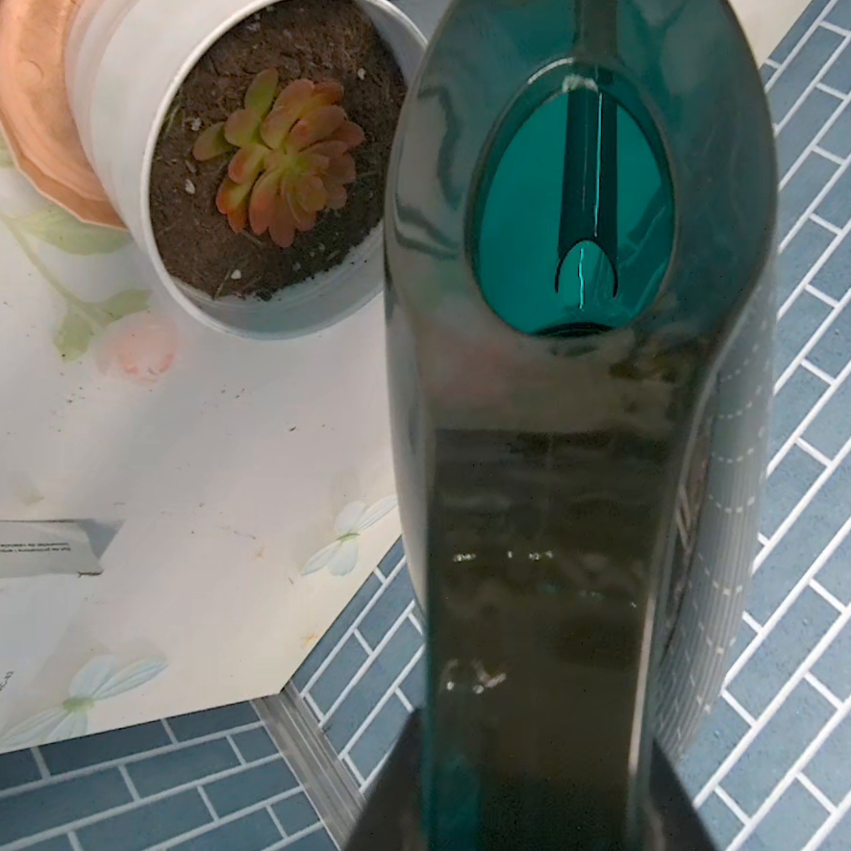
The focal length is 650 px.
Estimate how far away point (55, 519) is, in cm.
39.6
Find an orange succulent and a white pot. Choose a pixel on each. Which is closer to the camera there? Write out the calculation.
Orange succulent: at (290, 133), depth ≈ 24.7 cm
White pot: at (168, 0), depth ≈ 21.2 cm
Depths: 21.2 < 24.7
Closer: white pot
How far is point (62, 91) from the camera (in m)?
0.28
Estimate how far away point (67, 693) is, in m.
0.49
